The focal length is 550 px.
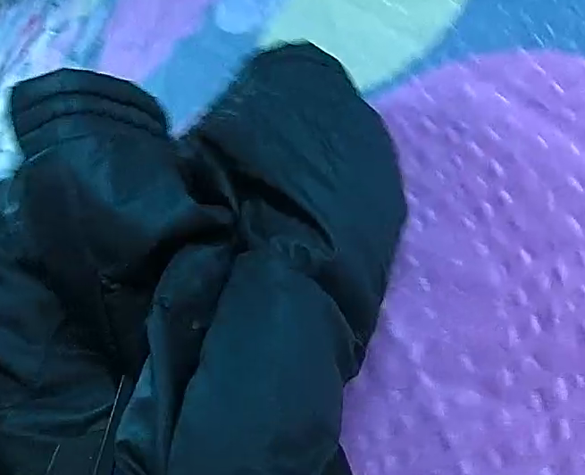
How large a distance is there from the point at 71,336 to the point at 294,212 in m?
0.058

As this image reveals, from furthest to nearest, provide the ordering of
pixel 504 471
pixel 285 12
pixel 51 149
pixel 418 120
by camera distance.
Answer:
pixel 285 12, pixel 418 120, pixel 51 149, pixel 504 471

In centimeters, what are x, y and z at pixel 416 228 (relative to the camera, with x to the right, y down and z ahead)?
(3.0, -0.2, 13.1)

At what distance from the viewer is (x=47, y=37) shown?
1.759ft

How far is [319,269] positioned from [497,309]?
0.128 ft

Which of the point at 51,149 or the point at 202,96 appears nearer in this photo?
the point at 51,149

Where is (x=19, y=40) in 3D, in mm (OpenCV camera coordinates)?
(-394, -300, 705)

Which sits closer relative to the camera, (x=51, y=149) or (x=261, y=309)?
(x=261, y=309)

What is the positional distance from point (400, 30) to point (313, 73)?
0.122 ft

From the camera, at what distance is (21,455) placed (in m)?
0.103

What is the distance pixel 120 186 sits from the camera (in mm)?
114

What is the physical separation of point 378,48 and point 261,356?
10.6 cm

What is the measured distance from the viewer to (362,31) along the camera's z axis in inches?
6.50

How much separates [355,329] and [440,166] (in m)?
0.046

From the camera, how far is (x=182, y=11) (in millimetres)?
270

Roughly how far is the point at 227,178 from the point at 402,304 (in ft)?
0.163

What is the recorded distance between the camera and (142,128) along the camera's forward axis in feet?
0.425

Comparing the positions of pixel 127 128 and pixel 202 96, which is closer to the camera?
pixel 127 128

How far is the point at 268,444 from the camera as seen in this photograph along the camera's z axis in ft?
0.253

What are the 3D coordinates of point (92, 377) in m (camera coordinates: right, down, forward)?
(-0.045, 0.032, 0.117)

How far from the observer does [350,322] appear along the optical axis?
0.114m

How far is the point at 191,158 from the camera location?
122mm

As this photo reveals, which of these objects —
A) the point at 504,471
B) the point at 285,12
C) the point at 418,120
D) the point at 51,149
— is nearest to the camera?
the point at 504,471
